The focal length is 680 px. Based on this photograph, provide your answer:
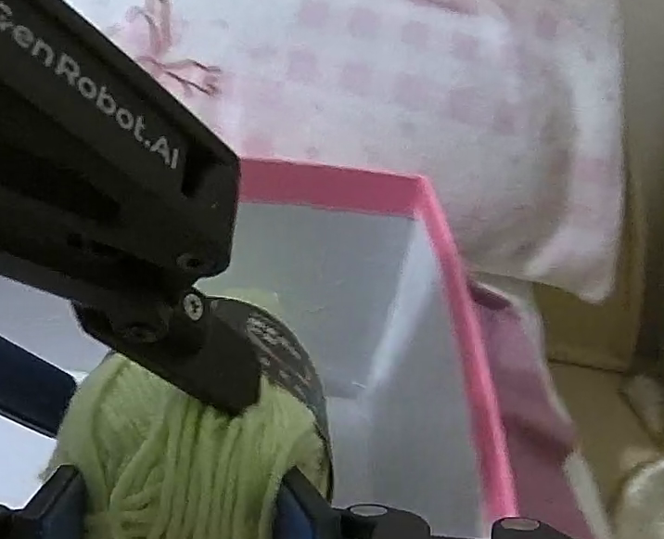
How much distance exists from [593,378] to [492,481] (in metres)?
0.59

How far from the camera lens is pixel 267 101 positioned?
1.116ft

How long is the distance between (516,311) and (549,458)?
0.09 metres

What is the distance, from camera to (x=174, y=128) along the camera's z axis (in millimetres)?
86

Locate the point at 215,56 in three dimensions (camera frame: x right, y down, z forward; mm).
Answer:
(-56, -110, 339)

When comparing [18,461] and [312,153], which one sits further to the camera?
[312,153]

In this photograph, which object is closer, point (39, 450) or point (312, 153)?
point (39, 450)

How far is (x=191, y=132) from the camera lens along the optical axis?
8.7 cm

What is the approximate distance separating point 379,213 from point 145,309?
138mm

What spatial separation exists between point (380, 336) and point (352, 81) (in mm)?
138

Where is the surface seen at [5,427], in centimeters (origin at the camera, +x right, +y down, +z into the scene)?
(-12.8, 6.3, 24.7)

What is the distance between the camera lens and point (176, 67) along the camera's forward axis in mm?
343

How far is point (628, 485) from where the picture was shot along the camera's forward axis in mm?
523

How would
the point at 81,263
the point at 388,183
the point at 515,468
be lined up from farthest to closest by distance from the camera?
1. the point at 515,468
2. the point at 388,183
3. the point at 81,263

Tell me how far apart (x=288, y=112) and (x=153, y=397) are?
23.6 centimetres

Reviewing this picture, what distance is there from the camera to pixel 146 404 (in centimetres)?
12.6

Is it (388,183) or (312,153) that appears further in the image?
(312,153)

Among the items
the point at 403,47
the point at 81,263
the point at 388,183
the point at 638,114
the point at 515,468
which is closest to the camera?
the point at 81,263

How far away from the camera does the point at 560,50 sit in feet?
1.13

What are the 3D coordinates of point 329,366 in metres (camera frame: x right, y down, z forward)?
(-0.001, 0.038, 0.272)

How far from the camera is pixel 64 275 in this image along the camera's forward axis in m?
0.10

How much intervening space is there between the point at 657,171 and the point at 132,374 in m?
0.62

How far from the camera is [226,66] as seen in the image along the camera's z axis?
339 millimetres
